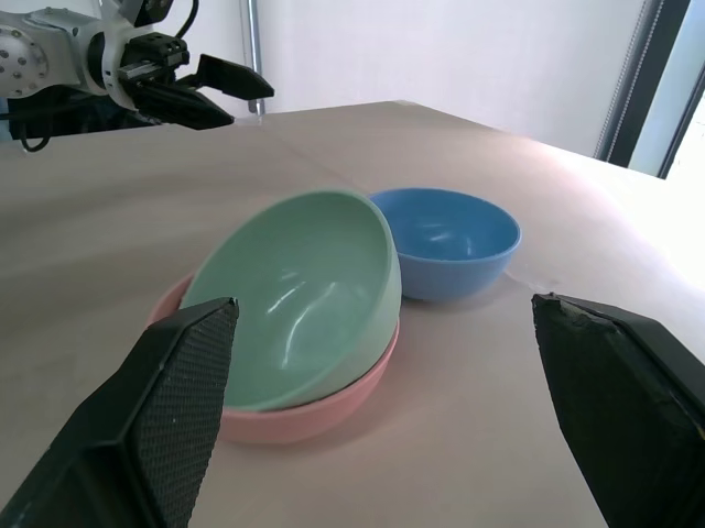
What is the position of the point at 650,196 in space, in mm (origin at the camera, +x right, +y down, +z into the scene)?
(378, -86, 531)

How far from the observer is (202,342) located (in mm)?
80

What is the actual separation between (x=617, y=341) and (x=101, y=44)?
1.329ft

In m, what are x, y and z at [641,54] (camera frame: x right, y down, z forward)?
(0.549, -0.394, 0.792)

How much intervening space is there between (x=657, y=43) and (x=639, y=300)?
0.684 metres

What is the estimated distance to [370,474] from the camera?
0.209m

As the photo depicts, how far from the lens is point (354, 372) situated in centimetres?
19.3

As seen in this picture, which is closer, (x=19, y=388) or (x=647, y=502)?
(x=647, y=502)

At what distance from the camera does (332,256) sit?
0.912 ft

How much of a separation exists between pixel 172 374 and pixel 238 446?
0.172 metres

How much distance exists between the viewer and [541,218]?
18.27 inches

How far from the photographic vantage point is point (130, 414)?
0.193 feet

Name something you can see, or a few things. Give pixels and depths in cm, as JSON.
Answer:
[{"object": "smooth mint-green plastic bowl", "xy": [295, 290], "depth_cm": 28.4}, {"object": "salmon-pink plastic bowl", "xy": [321, 407], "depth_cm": 19.1}]

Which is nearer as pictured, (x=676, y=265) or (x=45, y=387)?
(x=45, y=387)

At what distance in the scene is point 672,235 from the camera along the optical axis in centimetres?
43.6

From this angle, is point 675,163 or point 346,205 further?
point 675,163

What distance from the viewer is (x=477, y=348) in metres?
0.285

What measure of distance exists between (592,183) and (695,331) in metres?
0.314
